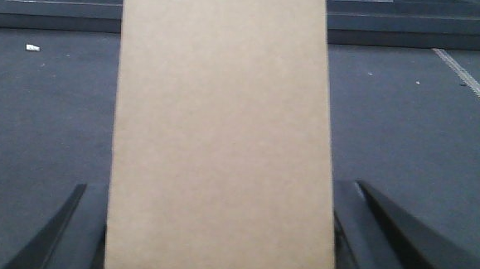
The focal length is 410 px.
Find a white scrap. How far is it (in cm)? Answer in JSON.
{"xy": [31, 47], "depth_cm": 103.5}
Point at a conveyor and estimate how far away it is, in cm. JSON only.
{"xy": [26, 120], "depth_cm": 73.6}
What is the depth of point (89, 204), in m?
0.099
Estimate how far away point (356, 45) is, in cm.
106.3
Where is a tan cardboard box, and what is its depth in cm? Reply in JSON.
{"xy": [224, 120], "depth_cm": 8.9}
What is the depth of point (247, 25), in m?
0.090
